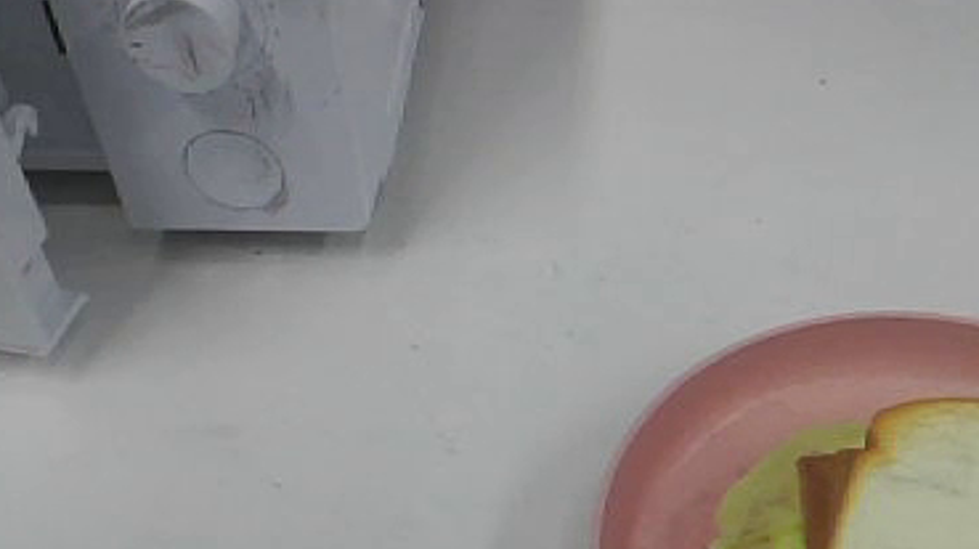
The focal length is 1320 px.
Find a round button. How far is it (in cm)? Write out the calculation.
Pixel: (232, 168)
Endpoints: (187, 169), (282, 169)
Span in pixels = 282 - 187 = 95 px
Real span ≈ 3.5 cm
Depth = focal length * real span / span in pixels = 1320 * 3.5 / 95 = 48.6 cm
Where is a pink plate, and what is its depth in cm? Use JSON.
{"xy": [845, 367], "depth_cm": 46.6}
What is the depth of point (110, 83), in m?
0.46
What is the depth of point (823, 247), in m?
0.53
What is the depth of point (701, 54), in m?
0.62
